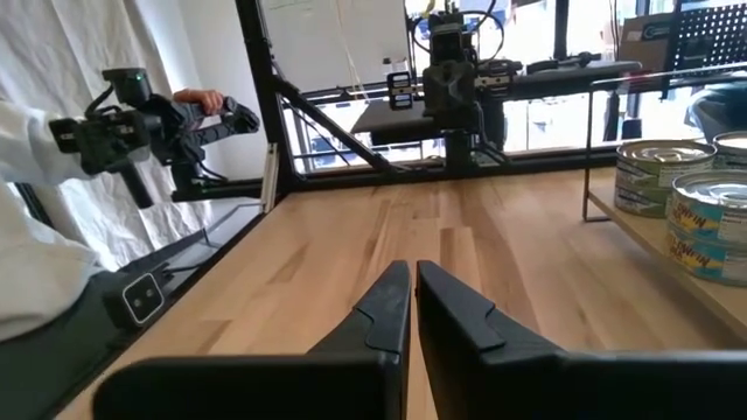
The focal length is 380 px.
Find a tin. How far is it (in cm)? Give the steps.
Location: (714, 261)
Endpoints: (700, 278), (711, 243)
Span in the image = sqrt((711 - 700)**2 + (278 - 243)**2) = 37 px
Actual span ~ 3.0 cm
Distance = focal length * actual span / span in the image = 380 * 3.0 / 37 = 30.8 cm
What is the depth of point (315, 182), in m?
0.80
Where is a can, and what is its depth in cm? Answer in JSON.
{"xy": [655, 161], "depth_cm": 38.7}
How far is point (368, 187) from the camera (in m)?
0.78
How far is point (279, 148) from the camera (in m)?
0.77
